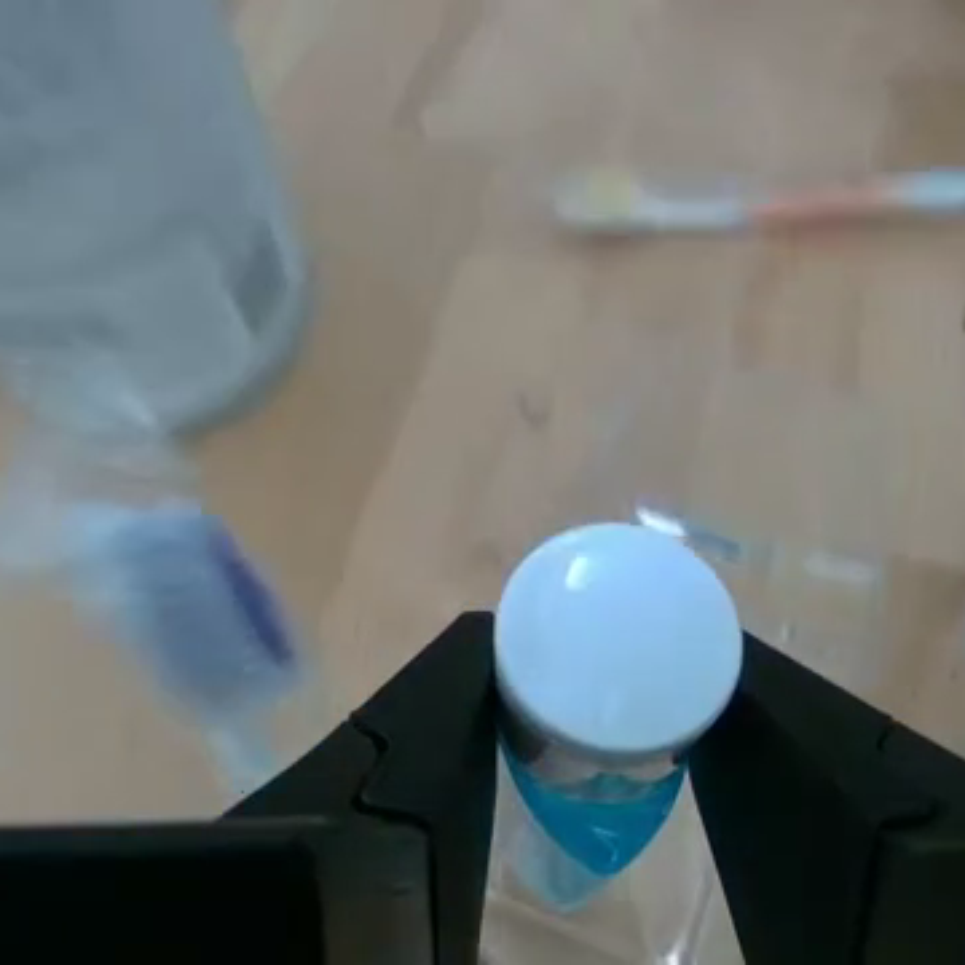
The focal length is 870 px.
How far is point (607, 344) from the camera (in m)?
0.290
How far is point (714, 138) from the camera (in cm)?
32.8
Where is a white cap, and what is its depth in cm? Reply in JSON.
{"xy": [617, 620], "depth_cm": 7.7}
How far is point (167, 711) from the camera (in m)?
0.241
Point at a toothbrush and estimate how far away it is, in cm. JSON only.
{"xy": [612, 202], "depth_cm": 31.5}
